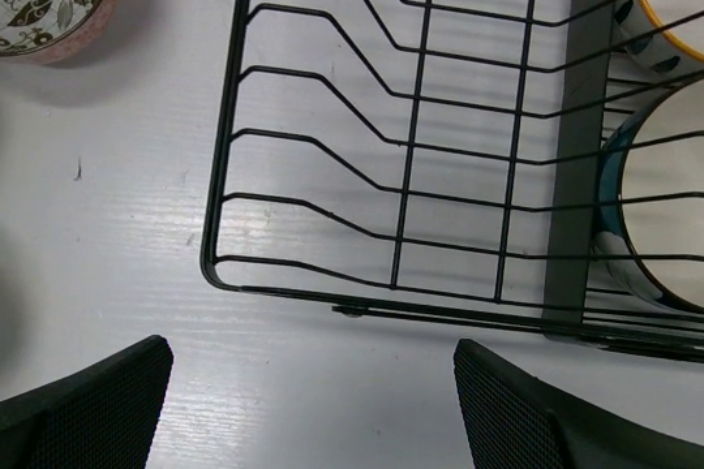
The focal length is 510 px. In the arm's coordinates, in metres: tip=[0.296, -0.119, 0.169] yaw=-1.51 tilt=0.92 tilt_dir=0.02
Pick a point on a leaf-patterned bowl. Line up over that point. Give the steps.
Leaf-patterned bowl: at (38, 17)
Spot straight below the gripper: (308, 326)
Gap right in the picture ≈ -0.163 m
Gap up in the picture ≈ 0.181 m
Picture right, in the arm's axes = (cos(yaw), sin(yaw)) = (cos(-1.51), sin(-1.51)) = (0.061, -0.998)
Picture up, in the arm's axes = (-sin(yaw), cos(yaw)) = (0.998, 0.061)
Move = gap right × picture right + gap up × picture up = -0.163 × (0.061, -0.998) + 0.181 × (0.998, 0.061) = (0.171, 0.174) m
Goal = tip + move = (0.296, -0.119) + (0.171, 0.174) = (0.467, 0.055) m
Distance to move = √(0.171² + 0.174²) = 0.244 m
Lined up to begin with (within 0.02 m)? 0.244 ≥ 0.02, so no
